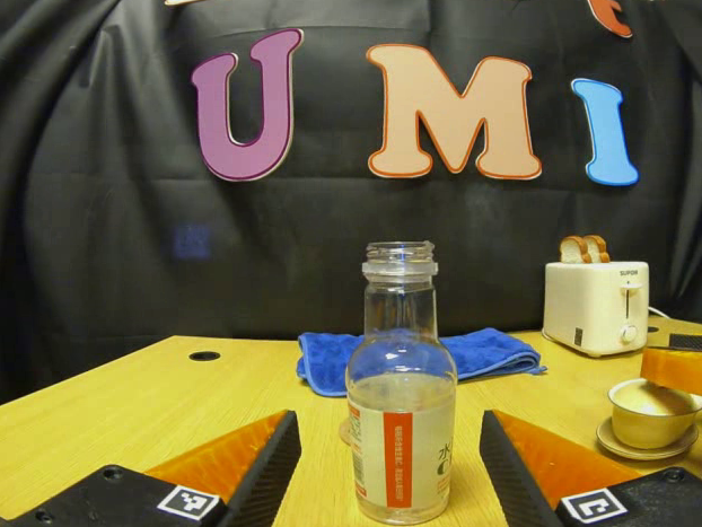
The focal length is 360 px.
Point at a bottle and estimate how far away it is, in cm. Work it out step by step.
Location: (402, 365)
Edge pixels: (345, 383), (455, 383)
Size in the image = 455 - 345 = 110 px
Real size ~ 5.3 cm
Distance = focal length * real size / size in the image = 360 * 5.3 / 110 = 17.3 cm
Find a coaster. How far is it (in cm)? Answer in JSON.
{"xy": [613, 444], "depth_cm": 20.4}
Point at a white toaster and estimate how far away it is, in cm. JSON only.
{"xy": [598, 291], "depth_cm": 45.6}
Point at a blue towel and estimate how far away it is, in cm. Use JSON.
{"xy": [492, 353], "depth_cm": 46.0}
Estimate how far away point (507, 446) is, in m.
0.12
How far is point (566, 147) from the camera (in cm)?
62.9
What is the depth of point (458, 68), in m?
0.59
